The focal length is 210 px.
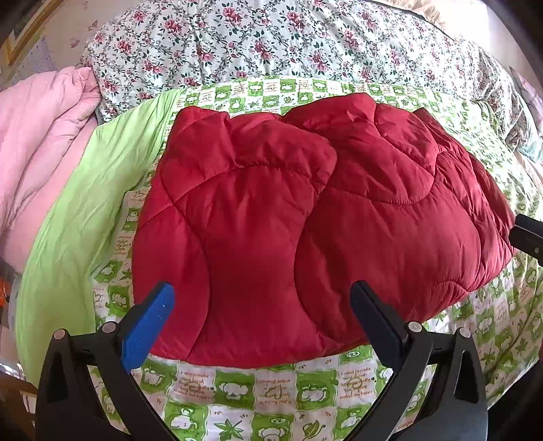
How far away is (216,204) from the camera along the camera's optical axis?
0.17 m

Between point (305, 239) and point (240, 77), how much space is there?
1.596 ft

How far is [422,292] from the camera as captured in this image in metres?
0.12

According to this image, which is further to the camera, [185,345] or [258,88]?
[258,88]

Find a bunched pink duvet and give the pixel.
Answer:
(41, 136)

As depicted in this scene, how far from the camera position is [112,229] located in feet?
0.92

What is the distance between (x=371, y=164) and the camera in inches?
6.80

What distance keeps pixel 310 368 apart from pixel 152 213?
21.5cm

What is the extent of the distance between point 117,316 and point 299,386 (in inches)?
8.83

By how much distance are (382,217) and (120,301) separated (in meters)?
0.30

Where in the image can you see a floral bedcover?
(272, 41)

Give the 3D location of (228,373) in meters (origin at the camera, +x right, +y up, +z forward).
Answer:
(-0.034, -0.151, 0.167)

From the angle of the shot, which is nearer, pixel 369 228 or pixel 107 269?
pixel 369 228

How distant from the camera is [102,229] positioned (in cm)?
29.2

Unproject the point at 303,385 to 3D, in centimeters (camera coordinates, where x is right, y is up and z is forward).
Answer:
(4.0, -15.9, 15.6)

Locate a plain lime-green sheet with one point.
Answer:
[68, 237]

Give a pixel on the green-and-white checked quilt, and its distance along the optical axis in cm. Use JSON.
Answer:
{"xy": [272, 390], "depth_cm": 15.4}

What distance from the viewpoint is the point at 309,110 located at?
0.810 feet

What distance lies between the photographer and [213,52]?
0.37m

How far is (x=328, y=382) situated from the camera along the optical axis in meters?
0.15

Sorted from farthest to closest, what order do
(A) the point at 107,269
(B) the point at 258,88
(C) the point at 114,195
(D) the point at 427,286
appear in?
1. (B) the point at 258,88
2. (C) the point at 114,195
3. (A) the point at 107,269
4. (D) the point at 427,286
